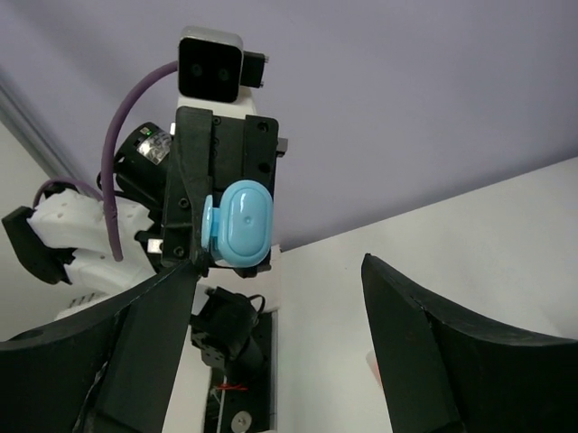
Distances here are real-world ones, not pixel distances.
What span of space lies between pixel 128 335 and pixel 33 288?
912 mm

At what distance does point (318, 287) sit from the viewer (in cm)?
63.2

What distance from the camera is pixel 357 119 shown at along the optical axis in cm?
61.9

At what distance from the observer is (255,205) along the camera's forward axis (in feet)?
0.510

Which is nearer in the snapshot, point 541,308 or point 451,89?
point 541,308

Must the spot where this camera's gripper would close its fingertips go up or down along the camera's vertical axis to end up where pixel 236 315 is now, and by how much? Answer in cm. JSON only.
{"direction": "down", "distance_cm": 10.7}

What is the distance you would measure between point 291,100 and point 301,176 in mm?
144

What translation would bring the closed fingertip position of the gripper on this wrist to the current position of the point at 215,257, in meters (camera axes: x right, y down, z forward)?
(-0.028, -0.002, 0.009)

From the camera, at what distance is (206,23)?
20.30 inches

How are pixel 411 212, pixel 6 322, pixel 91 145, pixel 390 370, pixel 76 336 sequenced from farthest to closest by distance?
pixel 6 322, pixel 411 212, pixel 91 145, pixel 390 370, pixel 76 336

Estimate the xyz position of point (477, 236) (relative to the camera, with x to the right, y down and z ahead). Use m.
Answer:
(0.309, 0.029, 0.587)

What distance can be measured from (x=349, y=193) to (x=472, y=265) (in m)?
0.261

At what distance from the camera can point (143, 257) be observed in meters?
0.381

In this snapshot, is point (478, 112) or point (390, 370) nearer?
point (390, 370)

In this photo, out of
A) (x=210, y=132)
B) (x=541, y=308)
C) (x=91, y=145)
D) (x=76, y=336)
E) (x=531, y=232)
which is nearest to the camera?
(x=76, y=336)

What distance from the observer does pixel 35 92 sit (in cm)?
55.8

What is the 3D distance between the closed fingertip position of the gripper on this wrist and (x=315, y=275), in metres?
0.519

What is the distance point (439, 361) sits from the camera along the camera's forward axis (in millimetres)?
74

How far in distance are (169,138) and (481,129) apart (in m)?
0.560

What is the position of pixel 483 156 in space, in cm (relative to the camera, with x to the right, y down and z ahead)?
(36.2, -11.8, 66.5)

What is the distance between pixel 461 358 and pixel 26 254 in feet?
1.749

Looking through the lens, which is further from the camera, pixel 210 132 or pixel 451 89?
pixel 451 89

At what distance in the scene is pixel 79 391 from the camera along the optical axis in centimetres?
6.8

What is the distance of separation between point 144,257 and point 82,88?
352 millimetres

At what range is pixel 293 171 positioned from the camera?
26.62 inches

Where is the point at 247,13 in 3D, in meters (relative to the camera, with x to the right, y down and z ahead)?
(-0.063, -0.299, 0.514)

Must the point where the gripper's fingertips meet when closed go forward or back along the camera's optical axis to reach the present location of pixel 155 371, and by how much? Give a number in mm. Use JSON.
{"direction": "back", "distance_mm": 43}
